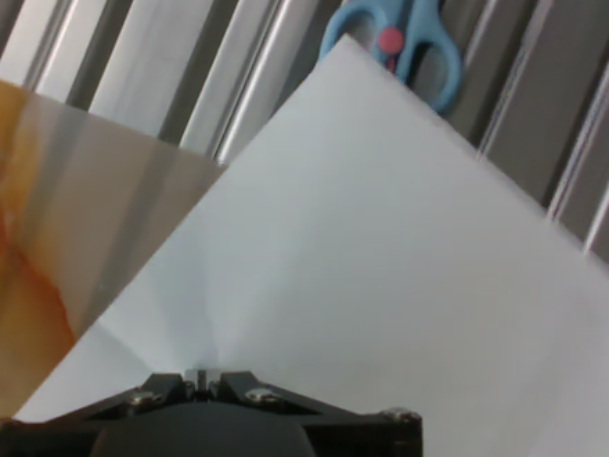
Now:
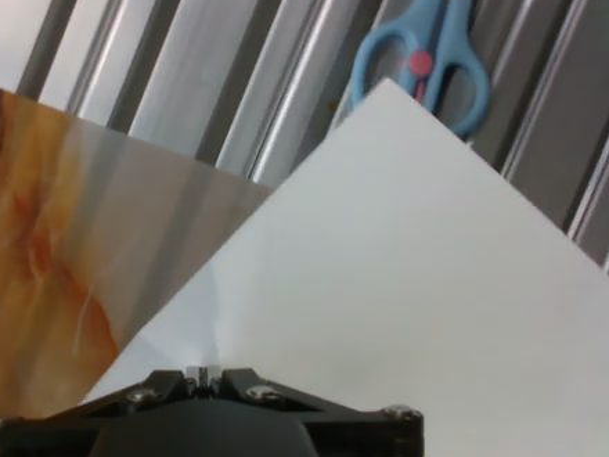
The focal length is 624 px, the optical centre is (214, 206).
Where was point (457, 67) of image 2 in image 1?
[429, 45]
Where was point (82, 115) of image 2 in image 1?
[40, 91]
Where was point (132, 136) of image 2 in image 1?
[92, 113]
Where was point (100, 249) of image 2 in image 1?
[57, 231]
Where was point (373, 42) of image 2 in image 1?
[342, 17]
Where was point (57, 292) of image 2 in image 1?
[12, 276]
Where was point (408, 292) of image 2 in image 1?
[378, 278]
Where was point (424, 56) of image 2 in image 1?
[394, 33]
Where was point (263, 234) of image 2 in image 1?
[227, 216]
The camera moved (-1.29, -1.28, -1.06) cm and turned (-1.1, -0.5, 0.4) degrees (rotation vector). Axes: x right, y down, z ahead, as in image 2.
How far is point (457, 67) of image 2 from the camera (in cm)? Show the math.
Same point in image 1: (429, 45)
Lens distortion: small
With the camera's turn undone = (429, 45) rotated by (1.1, 0.5, -0.4) degrees = (435, 30)
Parallax in y = 30 − 67 = -37 px
Pixels from centre = 30 − 206 = -176 px
Depth = (focal length × move down − pixels from centre × move ahead) / parallax = (624 × (-1.28) − (-176) × (-1.06)) / (-37) = (-798.72 − 186.56) / (-37) = -985.28 / (-37) = 26.6 cm
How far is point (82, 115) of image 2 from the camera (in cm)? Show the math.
Same point in image 1: (40, 91)
Lens distortion: small
With the camera's turn undone = (40, 91) rotated by (1.1, 0.5, -0.4) degrees = (44, 80)
Parallax in x = 44 − 82 = -38 px
Pixels from centre = 44 − 214 = -170 px
Depth = (focal length × move right − pixels from centre × move ahead) / parallax = (624 × (-1.29) − (-170) × (-1.06)) / (-38) = (-804.96 − 180.2) / (-38) = -985.16 / (-38) = 25.9 cm
